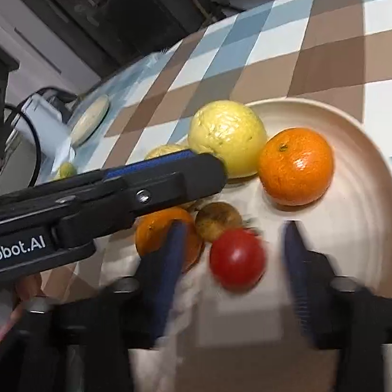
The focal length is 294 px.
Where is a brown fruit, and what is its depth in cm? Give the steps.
Position in the image: (217, 221)
Endpoints: (194, 231), (236, 209)
Span in pixels = sqrt((236 - 194)^2 + (231 - 209)^2) = 47 px
Real span ≈ 2.9 cm
Depth = focal length * real span / span in pixels = 294 * 2.9 / 47 = 18.1 cm
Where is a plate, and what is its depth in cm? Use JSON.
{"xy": [378, 210], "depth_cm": 13.2}
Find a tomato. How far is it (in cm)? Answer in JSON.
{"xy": [236, 258], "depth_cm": 13.8}
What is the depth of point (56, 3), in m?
2.058
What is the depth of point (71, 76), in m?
2.968
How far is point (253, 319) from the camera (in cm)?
14.2
